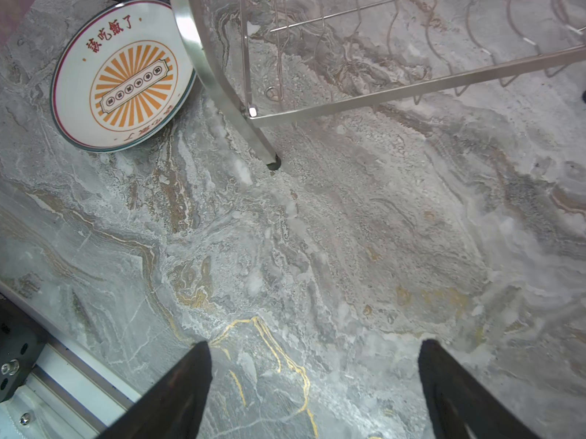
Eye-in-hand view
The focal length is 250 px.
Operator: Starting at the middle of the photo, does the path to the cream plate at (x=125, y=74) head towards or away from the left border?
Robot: towards
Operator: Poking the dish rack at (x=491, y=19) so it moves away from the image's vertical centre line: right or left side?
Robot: left
